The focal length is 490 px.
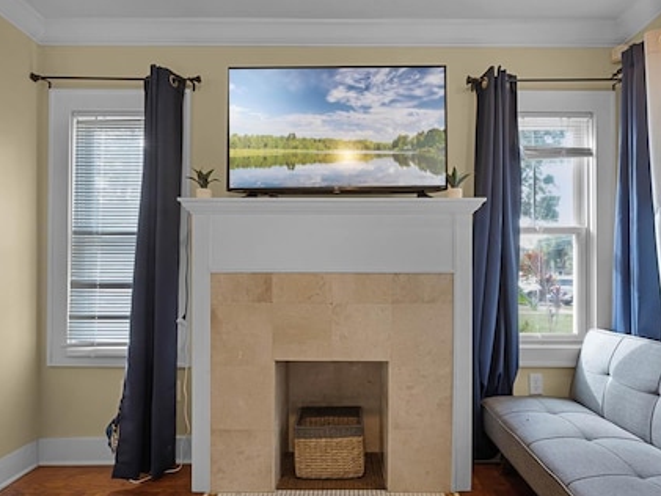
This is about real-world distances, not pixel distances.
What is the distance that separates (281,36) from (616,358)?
8.17 feet

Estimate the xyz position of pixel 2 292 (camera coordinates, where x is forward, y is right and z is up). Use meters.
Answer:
(2.60, -1.70, -0.24)

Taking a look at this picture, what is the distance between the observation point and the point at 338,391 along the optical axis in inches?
110

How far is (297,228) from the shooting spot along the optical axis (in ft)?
8.06

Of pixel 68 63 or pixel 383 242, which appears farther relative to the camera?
pixel 68 63

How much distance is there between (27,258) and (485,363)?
2623 mm

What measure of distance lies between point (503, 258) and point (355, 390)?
1.12m

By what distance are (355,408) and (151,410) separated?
44.3 inches

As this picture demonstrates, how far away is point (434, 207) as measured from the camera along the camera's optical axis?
7.96 ft

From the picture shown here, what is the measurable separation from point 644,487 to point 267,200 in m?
1.91

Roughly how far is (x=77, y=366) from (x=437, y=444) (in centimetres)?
208

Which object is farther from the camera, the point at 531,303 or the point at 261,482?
the point at 531,303

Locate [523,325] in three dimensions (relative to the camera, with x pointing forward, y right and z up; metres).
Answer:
(2.86, 1.15, -0.47)

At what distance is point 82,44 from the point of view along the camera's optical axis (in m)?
2.96

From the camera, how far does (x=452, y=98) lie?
2.88 m

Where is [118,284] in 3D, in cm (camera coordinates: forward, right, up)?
(290, -123, -22)

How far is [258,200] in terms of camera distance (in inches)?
96.1

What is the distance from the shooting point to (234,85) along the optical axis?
2766 millimetres

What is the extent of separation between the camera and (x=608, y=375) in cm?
236

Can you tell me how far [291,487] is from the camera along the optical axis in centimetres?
243

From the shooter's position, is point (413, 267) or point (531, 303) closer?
point (413, 267)
